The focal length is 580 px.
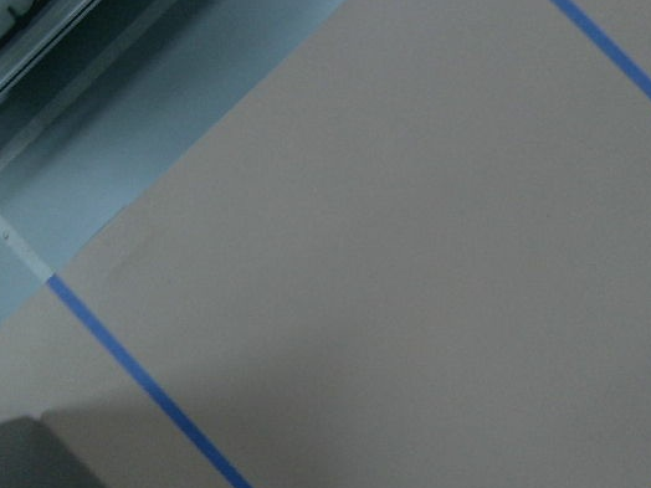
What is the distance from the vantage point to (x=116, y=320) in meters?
0.424

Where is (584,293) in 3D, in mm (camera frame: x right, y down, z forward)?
(183, 35, 406)

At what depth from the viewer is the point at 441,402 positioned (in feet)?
1.395

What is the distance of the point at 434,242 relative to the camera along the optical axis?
410 mm

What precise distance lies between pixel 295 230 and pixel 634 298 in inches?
9.60

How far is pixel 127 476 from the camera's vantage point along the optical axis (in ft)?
1.428

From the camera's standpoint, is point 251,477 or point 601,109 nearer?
point 601,109

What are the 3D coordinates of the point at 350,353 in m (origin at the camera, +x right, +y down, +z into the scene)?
(0.019, 0.080, 0.425)

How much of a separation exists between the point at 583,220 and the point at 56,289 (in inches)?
14.90

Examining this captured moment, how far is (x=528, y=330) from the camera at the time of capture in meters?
0.413

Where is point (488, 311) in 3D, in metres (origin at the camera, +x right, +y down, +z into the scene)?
(0.117, 0.048, 0.414)

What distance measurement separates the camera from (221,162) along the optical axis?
16.20 inches

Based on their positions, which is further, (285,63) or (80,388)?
(80,388)

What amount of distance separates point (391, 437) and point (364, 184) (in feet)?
0.620

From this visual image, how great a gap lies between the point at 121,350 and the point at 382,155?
0.234 m

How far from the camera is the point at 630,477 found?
419 millimetres

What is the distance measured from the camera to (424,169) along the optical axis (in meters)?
0.405

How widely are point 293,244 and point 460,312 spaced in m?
0.130

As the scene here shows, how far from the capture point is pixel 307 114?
40.5cm

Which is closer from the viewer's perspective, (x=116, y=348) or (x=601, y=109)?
(x=601, y=109)

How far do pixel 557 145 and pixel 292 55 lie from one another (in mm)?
193
